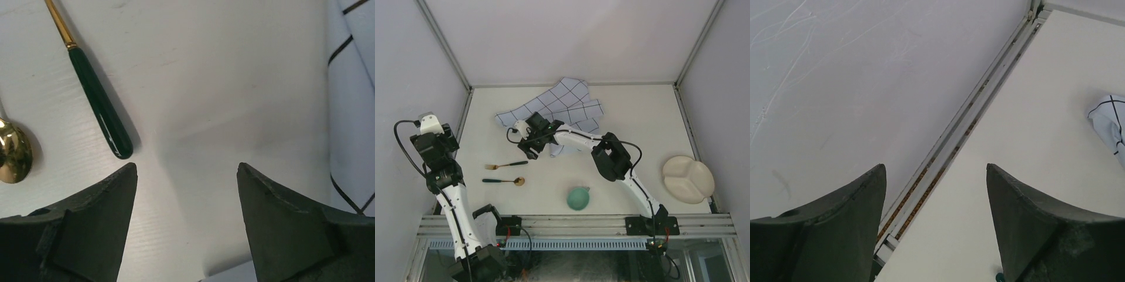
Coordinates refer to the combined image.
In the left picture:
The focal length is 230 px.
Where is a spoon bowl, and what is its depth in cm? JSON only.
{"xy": [13, 152], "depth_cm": 16.7}
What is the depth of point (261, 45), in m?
0.15
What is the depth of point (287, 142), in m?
0.16
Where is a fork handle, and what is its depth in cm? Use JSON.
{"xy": [97, 105], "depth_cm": 15.9}
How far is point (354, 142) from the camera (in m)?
0.14
